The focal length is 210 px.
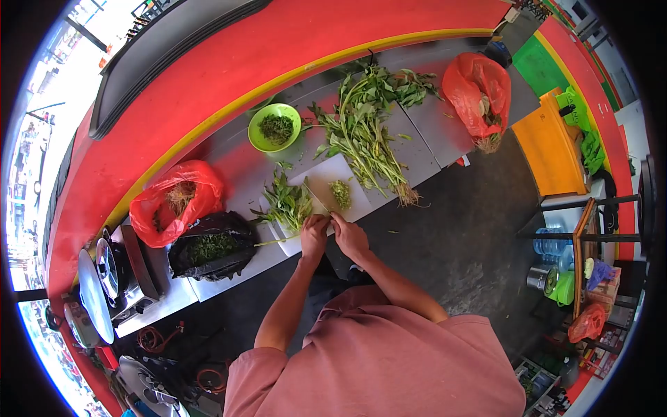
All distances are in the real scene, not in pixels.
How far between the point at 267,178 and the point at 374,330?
53.9 centimetres

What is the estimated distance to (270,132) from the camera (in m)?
0.66

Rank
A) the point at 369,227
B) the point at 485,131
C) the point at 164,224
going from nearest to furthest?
the point at 485,131 < the point at 164,224 < the point at 369,227

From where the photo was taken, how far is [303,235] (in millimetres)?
573

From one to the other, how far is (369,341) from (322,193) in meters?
0.45

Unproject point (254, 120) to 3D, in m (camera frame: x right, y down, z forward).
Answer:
(-0.255, -0.294, 0.635)

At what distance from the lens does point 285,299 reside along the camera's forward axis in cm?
42.8

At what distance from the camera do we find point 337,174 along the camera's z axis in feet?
2.12

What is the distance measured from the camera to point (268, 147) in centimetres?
66.0

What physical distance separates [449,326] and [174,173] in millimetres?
856

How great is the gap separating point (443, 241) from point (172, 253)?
167.2cm

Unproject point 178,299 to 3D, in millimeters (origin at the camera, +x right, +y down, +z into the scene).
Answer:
(-608, 359, 631)

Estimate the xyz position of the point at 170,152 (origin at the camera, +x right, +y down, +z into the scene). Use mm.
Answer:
(-552, -194, 559)

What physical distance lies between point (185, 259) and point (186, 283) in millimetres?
98

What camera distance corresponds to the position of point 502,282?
1419 mm

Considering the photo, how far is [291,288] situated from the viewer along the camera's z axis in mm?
454

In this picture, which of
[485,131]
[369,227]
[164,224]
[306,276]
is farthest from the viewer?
[369,227]

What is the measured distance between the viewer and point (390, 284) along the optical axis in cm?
45.3

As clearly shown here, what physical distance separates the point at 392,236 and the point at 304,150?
107.3cm

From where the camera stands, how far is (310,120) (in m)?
0.67

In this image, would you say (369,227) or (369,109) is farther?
(369,227)

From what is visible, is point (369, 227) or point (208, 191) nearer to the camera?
point (208, 191)
